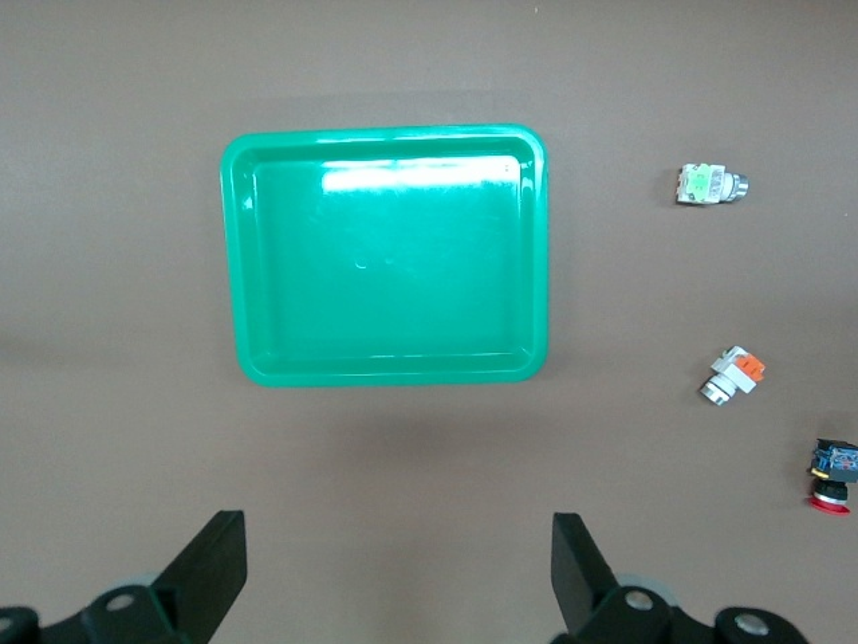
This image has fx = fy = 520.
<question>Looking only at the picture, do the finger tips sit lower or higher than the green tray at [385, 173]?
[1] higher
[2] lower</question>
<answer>2</answer>
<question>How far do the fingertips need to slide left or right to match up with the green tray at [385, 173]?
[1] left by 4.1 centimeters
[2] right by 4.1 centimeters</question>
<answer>1</answer>
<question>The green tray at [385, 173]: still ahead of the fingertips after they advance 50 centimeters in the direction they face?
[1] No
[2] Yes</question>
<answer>1</answer>
